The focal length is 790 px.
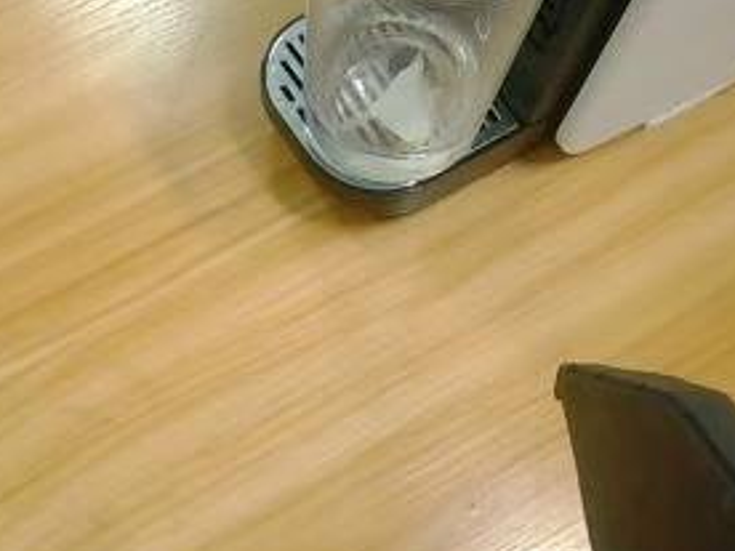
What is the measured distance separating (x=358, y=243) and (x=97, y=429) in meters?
0.122

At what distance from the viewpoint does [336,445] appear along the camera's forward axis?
276mm

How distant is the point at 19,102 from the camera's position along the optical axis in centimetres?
32.5

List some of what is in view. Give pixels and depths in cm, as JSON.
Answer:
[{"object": "drip tray", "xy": [352, 169], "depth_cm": 29.9}]

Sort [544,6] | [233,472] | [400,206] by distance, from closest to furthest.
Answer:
[233,472] → [544,6] → [400,206]

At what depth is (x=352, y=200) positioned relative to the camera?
1.033 ft

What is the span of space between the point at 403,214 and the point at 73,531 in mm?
171

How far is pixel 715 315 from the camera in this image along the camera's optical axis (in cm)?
32.7

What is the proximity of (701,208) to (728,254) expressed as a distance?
2.1cm

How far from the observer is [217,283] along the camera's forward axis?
300 millimetres

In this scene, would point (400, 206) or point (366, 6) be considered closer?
point (366, 6)

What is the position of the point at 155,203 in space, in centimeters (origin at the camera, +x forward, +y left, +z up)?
(31.2, 8.2, 2.8)

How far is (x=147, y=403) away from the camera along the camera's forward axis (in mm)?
272

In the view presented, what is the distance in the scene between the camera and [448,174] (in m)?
0.314

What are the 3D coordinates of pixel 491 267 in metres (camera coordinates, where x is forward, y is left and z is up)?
(0.321, -0.047, 0.002)

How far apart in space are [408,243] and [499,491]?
4.00 inches

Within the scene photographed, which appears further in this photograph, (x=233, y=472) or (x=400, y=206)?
(x=400, y=206)

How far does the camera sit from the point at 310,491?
267 mm
